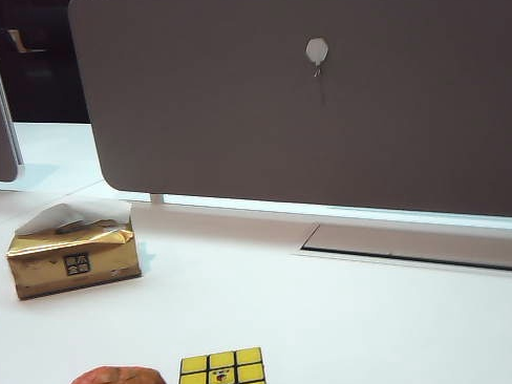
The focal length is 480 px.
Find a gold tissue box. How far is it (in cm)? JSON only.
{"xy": [68, 258], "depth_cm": 55.1}
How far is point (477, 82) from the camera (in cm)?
61.2
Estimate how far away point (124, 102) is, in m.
0.783
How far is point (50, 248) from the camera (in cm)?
54.2
